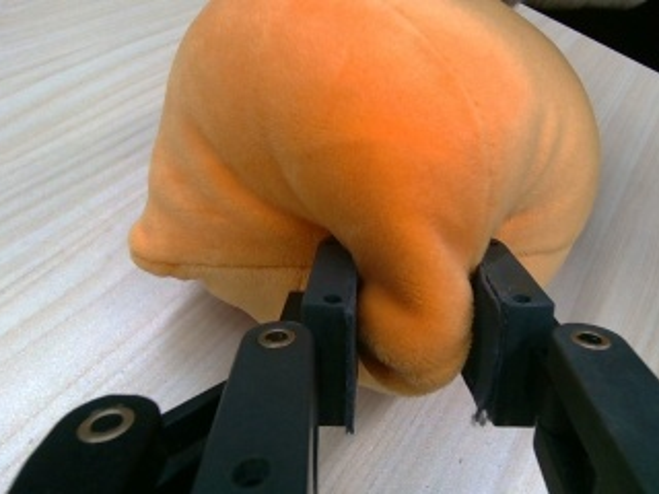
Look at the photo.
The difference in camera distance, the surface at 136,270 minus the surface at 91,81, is -0.059 m.
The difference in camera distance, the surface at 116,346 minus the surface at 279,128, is 0.069 m.
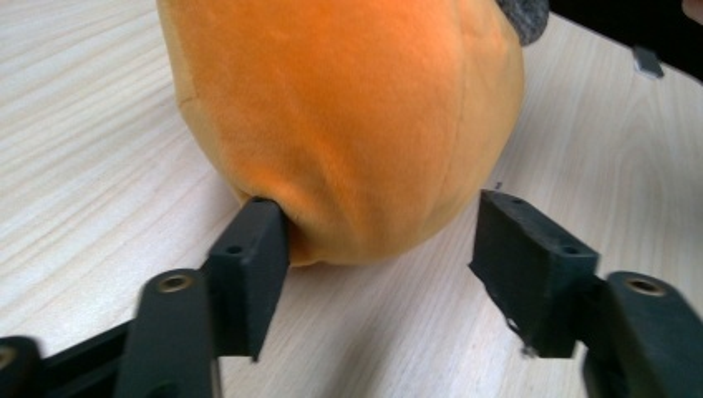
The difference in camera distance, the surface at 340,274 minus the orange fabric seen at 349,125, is 0.062 m.
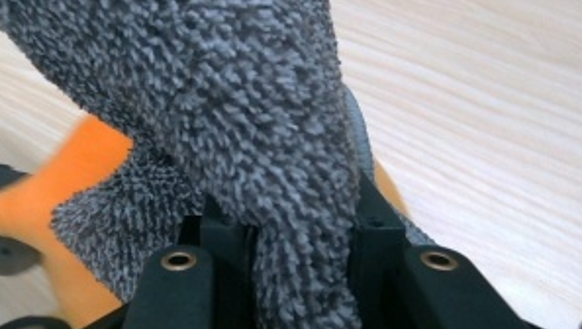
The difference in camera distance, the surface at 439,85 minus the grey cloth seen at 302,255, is 0.196 m.
